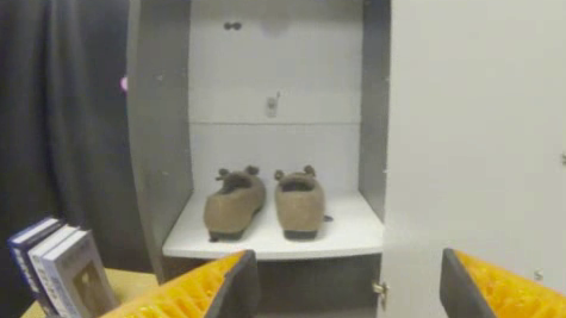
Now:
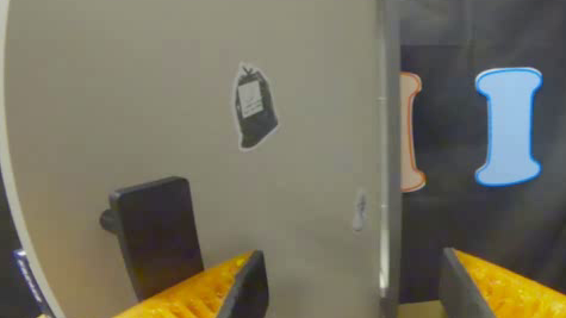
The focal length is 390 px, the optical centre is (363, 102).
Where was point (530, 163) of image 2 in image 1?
hidden
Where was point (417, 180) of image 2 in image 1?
hidden
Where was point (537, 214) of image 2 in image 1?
hidden
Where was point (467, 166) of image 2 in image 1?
hidden
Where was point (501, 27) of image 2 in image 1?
hidden
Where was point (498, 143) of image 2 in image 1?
hidden
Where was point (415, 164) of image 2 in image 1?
hidden
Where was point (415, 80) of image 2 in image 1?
hidden
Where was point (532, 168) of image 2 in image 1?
hidden
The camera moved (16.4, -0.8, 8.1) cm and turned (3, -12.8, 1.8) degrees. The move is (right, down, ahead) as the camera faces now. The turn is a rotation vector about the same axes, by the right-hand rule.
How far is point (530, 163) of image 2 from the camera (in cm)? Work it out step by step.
Match in image 1: hidden, so can't triangulate
Depth by eye ≈ 85.3 cm
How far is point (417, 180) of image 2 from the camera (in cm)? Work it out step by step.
Match in image 1: hidden, so can't triangulate
Depth by eye ≈ 89.6 cm
